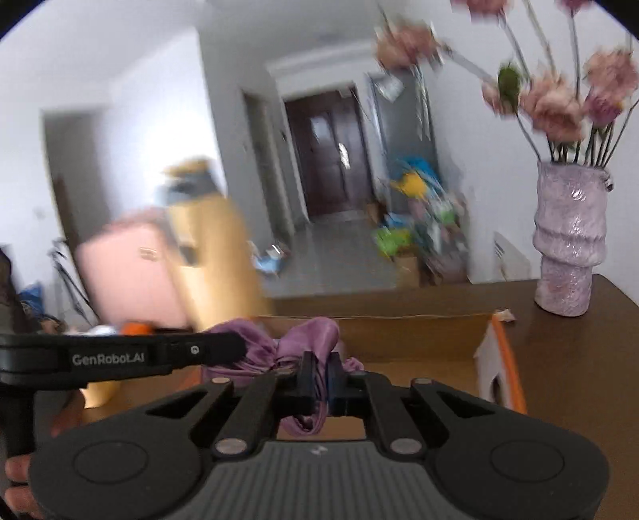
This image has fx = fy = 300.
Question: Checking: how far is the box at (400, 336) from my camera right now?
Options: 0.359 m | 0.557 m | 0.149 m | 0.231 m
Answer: 0.359 m

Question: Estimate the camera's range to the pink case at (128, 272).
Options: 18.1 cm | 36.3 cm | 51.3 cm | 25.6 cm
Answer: 51.3 cm

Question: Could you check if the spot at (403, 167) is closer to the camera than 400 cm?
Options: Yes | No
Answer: Yes

